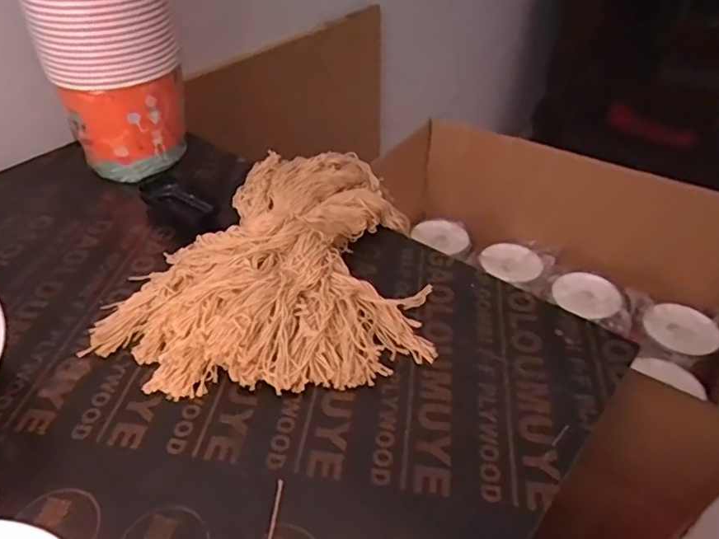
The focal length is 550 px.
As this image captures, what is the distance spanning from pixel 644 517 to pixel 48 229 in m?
0.89

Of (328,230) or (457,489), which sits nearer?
(457,489)

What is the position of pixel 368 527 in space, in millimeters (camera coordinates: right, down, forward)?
(6, 183, 393)

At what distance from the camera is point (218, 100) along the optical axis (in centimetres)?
176.8

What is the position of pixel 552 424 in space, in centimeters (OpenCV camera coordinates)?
(15.6, 12.7, 45.6)

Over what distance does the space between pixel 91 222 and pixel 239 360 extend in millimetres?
332

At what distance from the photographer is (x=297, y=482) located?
417mm

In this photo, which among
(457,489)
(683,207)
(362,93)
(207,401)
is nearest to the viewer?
(457,489)

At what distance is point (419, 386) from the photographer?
0.49 metres

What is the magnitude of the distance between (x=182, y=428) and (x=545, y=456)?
29.0 centimetres

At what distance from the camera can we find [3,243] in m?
0.63

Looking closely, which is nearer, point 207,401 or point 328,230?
point 207,401

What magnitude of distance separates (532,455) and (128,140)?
60.2 centimetres

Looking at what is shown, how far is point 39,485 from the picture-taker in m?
0.41

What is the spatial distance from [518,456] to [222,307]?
27.8cm

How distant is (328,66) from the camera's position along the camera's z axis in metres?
1.55

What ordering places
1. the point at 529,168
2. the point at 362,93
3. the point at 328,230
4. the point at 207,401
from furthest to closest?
the point at 362,93 → the point at 529,168 → the point at 328,230 → the point at 207,401

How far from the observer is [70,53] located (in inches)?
24.67

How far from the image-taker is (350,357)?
19.43 inches

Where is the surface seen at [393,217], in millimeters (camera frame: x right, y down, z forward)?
(40, -62, 663)

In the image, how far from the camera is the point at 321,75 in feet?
5.22

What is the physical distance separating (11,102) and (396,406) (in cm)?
68.2

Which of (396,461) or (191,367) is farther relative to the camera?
(191,367)
